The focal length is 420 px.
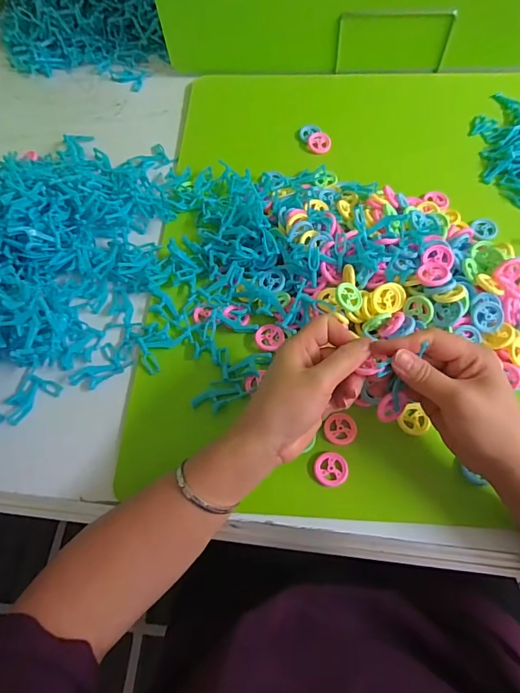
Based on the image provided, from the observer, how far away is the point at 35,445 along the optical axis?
407 mm

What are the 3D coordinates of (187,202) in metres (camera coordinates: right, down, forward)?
(-0.086, -0.171, 0.507)

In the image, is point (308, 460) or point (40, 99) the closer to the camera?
point (308, 460)

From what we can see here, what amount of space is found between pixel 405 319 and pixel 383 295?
0.103 ft

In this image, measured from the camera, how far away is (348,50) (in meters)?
0.57

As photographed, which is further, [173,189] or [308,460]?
[173,189]

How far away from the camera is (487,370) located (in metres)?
0.32

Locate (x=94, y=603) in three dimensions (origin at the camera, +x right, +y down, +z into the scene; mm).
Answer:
(-115, 178, 295)

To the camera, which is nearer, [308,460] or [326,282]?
[308,460]

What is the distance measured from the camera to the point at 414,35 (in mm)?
548

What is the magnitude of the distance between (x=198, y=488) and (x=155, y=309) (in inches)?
8.45

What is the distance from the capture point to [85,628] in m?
0.29

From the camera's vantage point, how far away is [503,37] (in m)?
0.60

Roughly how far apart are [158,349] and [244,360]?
8.9 centimetres

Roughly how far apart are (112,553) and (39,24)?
2.376 ft

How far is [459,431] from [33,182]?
49.8cm

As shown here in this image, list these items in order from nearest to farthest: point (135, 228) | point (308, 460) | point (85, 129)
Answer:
point (308, 460) → point (135, 228) → point (85, 129)

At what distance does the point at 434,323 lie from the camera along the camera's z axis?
0.41 meters

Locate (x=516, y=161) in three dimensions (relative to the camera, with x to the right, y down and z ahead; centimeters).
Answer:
(30.6, -22.0, 50.2)

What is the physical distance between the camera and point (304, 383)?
31.0 cm

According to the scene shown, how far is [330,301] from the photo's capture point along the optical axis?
1.352 ft

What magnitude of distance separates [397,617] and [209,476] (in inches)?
9.45

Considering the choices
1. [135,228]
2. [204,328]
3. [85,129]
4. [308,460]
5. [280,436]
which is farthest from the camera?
[85,129]
